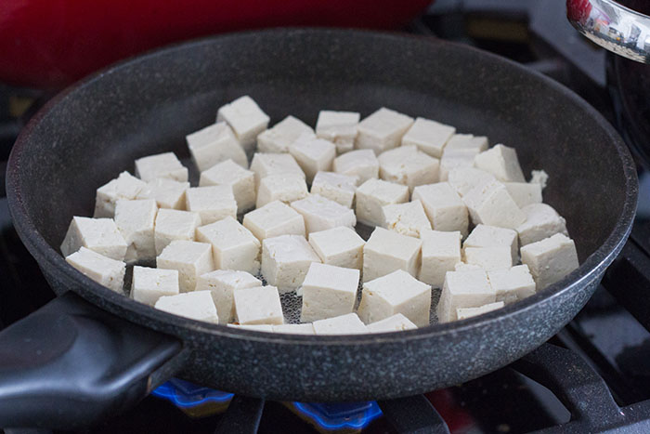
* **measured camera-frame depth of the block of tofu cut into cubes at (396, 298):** 17 inches
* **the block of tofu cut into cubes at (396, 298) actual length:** 1 inch
